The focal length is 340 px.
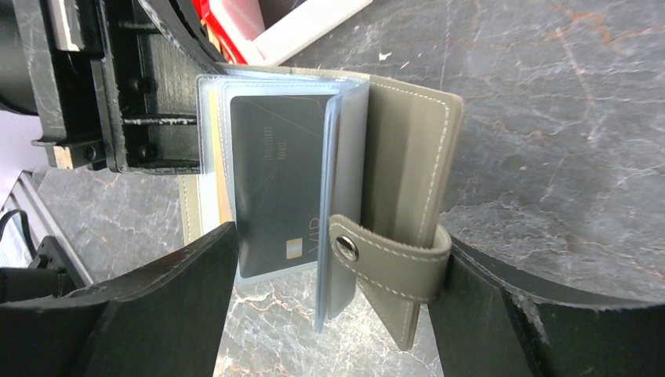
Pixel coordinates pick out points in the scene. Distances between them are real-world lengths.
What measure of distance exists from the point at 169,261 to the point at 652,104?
25.1 cm

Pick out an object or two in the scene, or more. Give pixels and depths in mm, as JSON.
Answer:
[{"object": "floppy card holder", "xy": [409, 148], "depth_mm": 107}]

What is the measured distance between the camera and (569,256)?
0.19 metres

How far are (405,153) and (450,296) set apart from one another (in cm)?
4.7

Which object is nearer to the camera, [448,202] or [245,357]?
[448,202]

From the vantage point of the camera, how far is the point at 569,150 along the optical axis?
20.0 centimetres

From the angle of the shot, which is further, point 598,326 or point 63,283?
point 63,283

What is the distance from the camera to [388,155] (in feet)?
0.38

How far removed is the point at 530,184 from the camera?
0.675 feet

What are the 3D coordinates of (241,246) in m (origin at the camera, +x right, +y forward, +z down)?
(-0.038, 0.143, 0.024)

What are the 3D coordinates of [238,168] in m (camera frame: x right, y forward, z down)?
(-0.035, 0.130, -0.008)

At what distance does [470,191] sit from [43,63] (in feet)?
0.74

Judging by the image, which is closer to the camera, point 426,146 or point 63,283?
point 426,146

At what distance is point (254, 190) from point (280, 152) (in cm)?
1.8

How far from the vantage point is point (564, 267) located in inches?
7.38

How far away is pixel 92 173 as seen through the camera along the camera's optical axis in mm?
480

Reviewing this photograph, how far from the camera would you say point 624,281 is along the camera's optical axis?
17.4 cm

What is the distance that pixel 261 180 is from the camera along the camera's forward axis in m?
0.14
